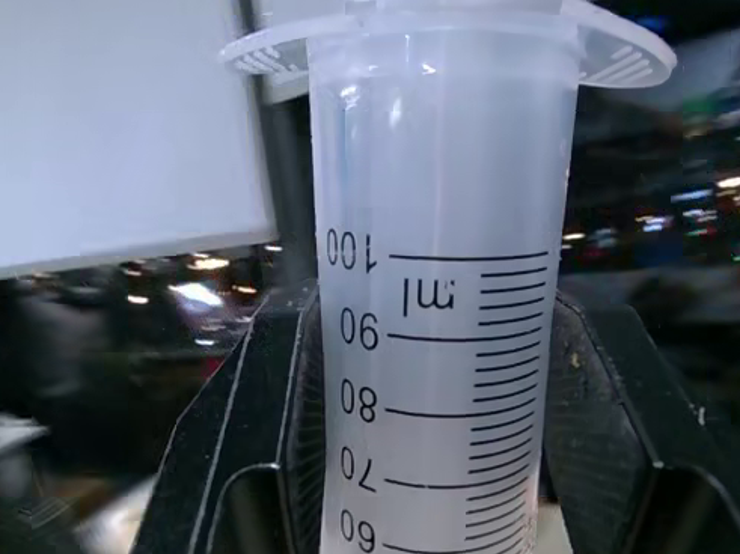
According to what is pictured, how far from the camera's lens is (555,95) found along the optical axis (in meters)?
0.071

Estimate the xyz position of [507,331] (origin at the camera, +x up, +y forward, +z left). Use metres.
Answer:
(-0.007, 0.073, -0.017)

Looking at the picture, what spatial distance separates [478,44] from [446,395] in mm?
42

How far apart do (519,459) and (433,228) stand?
0.114 feet

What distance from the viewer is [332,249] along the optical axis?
0.077 metres

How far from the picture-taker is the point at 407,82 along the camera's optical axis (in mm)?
70

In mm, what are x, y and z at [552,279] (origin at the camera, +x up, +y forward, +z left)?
(0, 76, -23)

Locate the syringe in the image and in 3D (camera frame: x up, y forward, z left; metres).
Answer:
[437, 295], at (-0.002, 0.071, -0.008)

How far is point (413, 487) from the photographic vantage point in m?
0.078

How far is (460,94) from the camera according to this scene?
0.225 feet

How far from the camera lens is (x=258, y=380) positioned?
0.069m

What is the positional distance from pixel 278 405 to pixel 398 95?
39 millimetres

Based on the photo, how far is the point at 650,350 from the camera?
71mm

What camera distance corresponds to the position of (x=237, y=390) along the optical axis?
68 millimetres

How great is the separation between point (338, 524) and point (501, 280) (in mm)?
41
